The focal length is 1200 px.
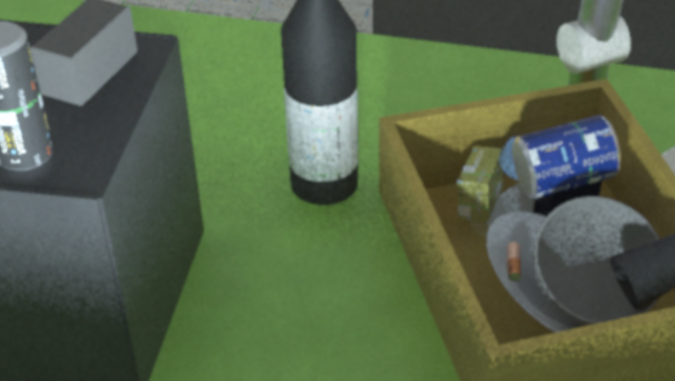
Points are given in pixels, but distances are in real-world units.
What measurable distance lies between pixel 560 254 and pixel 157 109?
1.546 feet

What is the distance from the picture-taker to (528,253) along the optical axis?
1354mm

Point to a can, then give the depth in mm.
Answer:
[567, 156], 1359 mm

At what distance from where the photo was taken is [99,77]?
122.3 centimetres

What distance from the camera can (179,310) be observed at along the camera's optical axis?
138.4 centimetres

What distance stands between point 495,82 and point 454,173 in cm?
23.9

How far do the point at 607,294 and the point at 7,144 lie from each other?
0.659m

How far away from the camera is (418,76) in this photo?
1.722m

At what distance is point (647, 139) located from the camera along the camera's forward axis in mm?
1413

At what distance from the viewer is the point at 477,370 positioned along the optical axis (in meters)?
1.215

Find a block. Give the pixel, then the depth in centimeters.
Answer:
(84, 50), 118.7 centimeters

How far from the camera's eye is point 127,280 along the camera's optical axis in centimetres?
120.0

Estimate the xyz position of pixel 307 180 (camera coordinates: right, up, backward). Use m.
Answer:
(-0.037, 0.012, -1.495)

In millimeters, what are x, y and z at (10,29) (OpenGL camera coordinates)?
(-285, 140, -1072)

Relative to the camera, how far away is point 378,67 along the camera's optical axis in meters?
1.740
